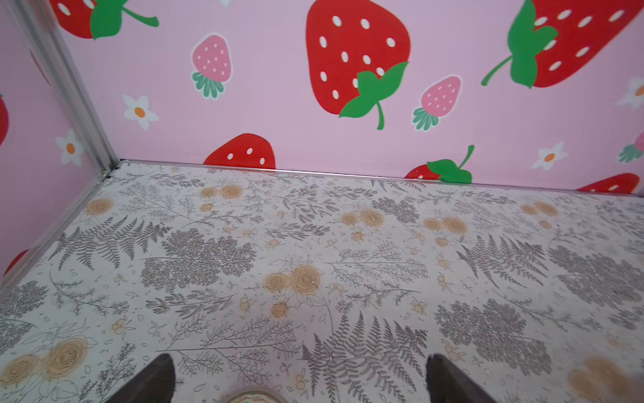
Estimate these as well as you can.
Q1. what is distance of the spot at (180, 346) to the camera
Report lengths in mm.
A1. roughly 273 mm

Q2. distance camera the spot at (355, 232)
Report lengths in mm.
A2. roughly 436 mm

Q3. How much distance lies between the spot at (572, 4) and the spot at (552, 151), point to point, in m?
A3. roughly 0.252 m

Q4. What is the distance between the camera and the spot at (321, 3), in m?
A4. roughly 0.412 m

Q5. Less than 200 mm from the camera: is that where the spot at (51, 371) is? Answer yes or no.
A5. no

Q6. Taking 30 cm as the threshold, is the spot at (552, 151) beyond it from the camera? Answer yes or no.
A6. yes

